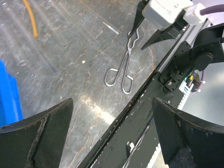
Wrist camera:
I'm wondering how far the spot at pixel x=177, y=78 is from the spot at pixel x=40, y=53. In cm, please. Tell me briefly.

37.3 cm or so.

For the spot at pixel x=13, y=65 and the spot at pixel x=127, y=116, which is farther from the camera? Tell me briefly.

Probably the spot at pixel x=127, y=116.

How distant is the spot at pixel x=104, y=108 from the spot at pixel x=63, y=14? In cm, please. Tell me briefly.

My estimate is 25.3 cm.

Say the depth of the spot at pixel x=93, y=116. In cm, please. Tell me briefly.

About 30.9 cm from the camera.

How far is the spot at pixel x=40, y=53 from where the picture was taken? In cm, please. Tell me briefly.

Close to 29.6 cm.

